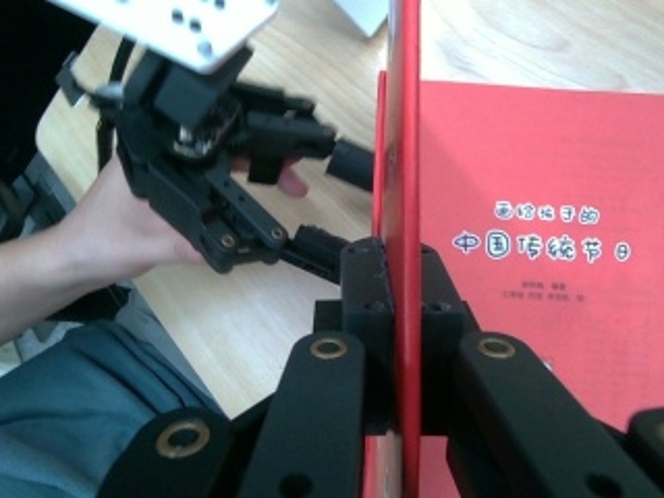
- Next: pixel (245, 376) or pixel (171, 65), which is closer to the camera?
= pixel (171, 65)
- If I'm looking through this camera, how far away is pixel (212, 368), in cm? Just the number.
= 37.0
- Tell me the distance between pixel (245, 376) and pixel (544, 469). I need it in cm. Just the number.
= 33.0
- camera to pixel (467, 65) distance pls
I need it in cm. Just the number.
= 29.5
- For this image, determine the depth of pixel (544, 469). I need it in cm. Just the number.
= 4.6
